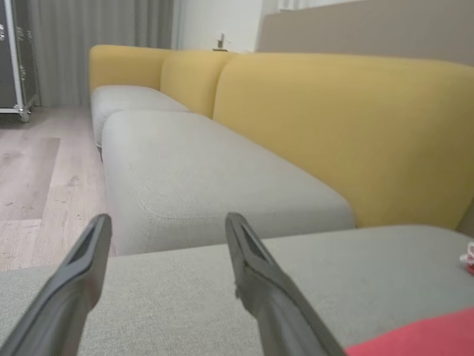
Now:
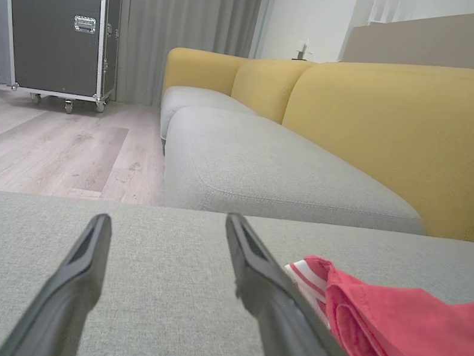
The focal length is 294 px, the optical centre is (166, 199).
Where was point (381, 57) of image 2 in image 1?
[293, 44]
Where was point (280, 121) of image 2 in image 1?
[211, 115]
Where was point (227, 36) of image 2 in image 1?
[147, 26]
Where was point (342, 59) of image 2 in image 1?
[258, 46]
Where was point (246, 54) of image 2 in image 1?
[168, 42]
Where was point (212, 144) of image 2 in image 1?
[148, 159]
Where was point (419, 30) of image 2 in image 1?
[324, 17]
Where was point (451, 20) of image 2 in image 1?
[350, 6]
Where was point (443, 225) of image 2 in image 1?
[368, 208]
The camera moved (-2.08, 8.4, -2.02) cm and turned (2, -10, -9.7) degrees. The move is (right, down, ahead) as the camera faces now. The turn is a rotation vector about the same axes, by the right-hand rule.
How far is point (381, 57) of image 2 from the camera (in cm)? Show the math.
Same point in image 1: (293, 44)
Lens distortion: too large to triangulate
Depth by eye ≈ 134.8 cm
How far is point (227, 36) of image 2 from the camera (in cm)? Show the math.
Same point in image 1: (147, 26)
Lens distortion: small
With the camera's turn undone = (147, 26) rotated by (-2, 10, 9.7) degrees = (227, 41)
Shift in y = 41 − 36 = 5 px, too small to triangulate
Depth by eye ≈ 330.9 cm
